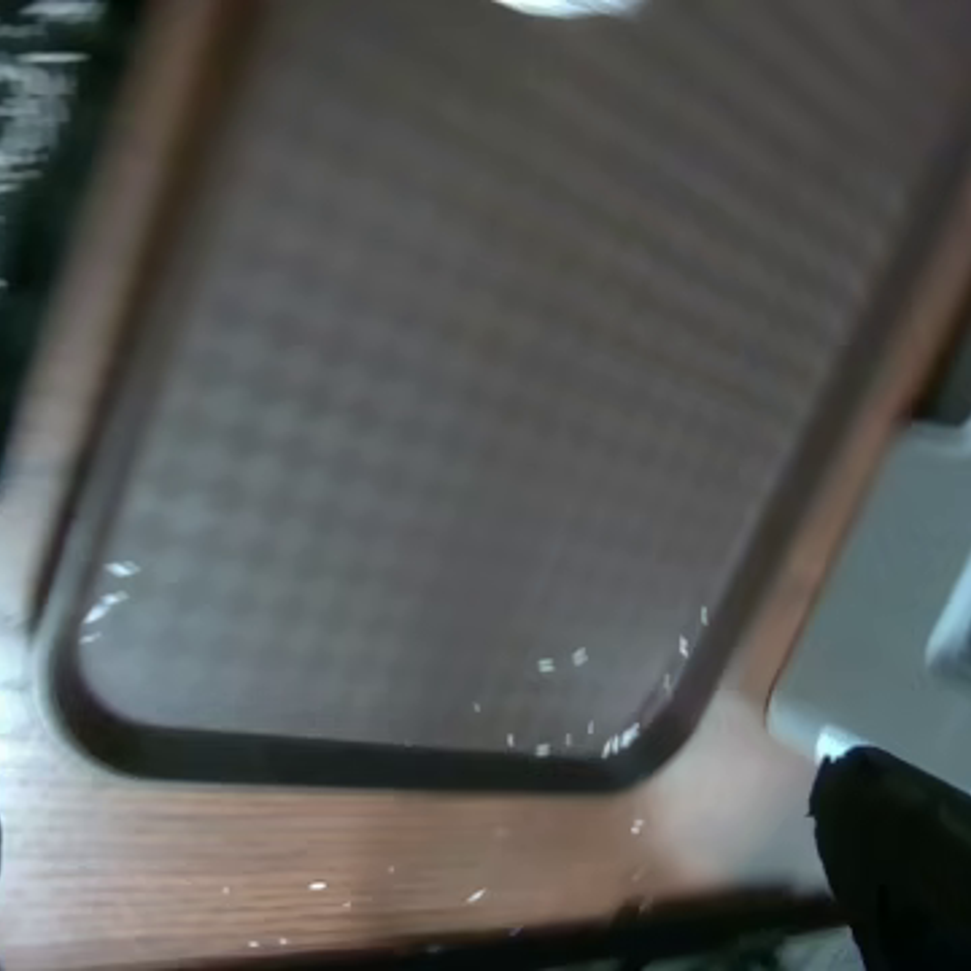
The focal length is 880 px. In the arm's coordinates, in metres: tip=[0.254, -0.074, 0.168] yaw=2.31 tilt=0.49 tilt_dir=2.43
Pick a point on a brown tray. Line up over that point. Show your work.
Brown tray: pixel (546, 244)
Spot straight below the gripper: (96, 383)
Gap right in the image ≈ 0.146 m
Gap up in the image ≈ 0.029 m
Image right, in the arm's axes = (cos(yaw), sin(yaw)) = (cos(2.31), sin(2.31)) = (-0.674, 0.739)
Image up, in the arm's axes = (-sin(yaw), cos(yaw)) = (-0.739, -0.674)
Move = gap right × image right + gap up × image up = 0.146 × (-0.674, 0.739) + 0.029 × (-0.739, -0.674) = (-0.120, 0.088) m
New position = tip + move = (0.254, -0.074) + (-0.120, 0.088) = (0.134, 0.014) m
Length of the move = √((-0.120)² + 0.088²) = 0.149 m
Already lined up (within 0.02 m)? 0.149 ≥ 0.02, so no
